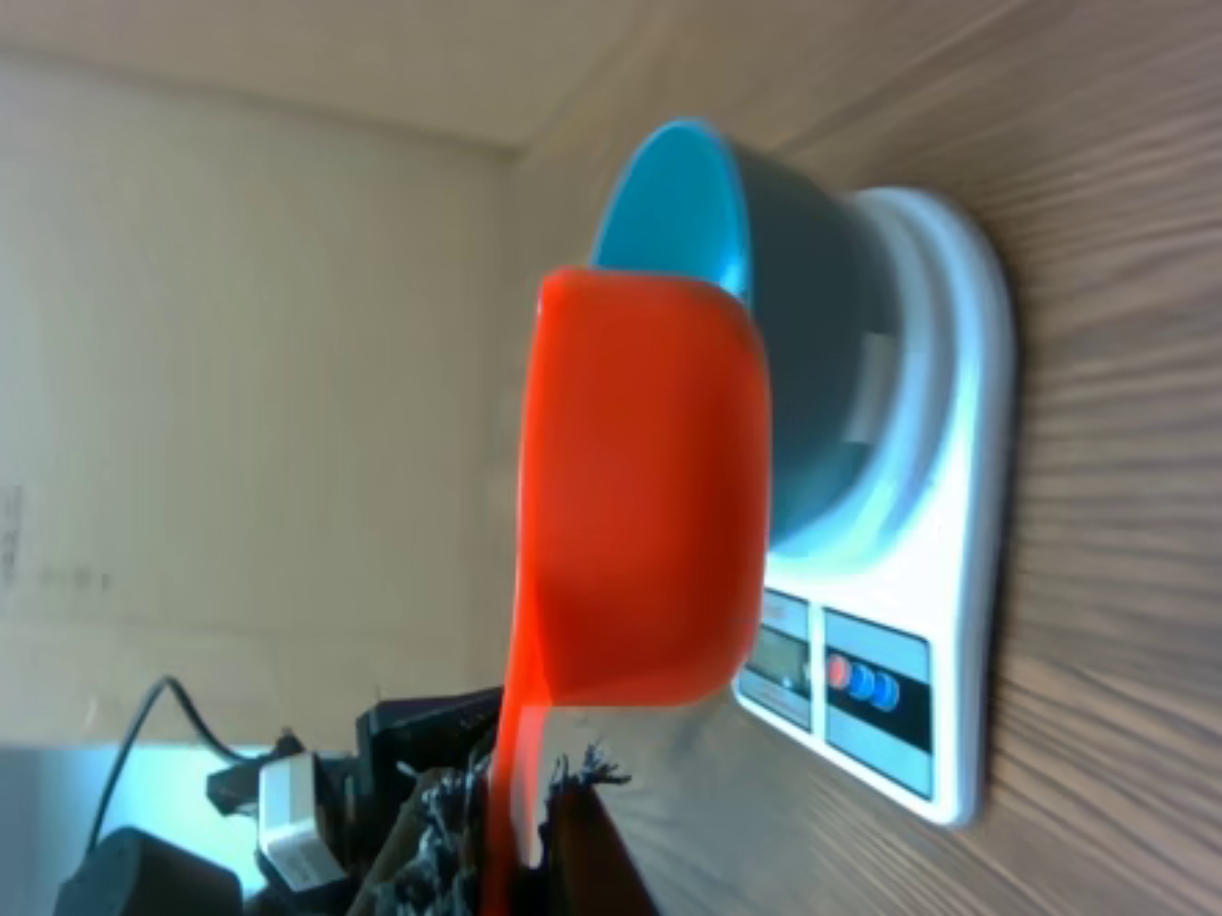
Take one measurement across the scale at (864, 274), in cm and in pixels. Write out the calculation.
Real span ≈ 21.7 cm
Edge pixels: (761, 158), (973, 805)
Span in pixels = √((973 − 761)² + (805 − 158)²) = 681 px
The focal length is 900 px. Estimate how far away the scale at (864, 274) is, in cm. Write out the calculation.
Depth = focal length × real span ÷ span in pixels = 900 × 21.7 ÷ 681 = 28.7 cm
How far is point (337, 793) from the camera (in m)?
0.41
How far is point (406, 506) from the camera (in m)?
1.10
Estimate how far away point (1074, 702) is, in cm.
26.0
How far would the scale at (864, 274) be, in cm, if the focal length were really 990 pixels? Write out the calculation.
Depth = focal length × real span ÷ span in pixels = 990 × 21.7 ÷ 681 = 31.5 cm
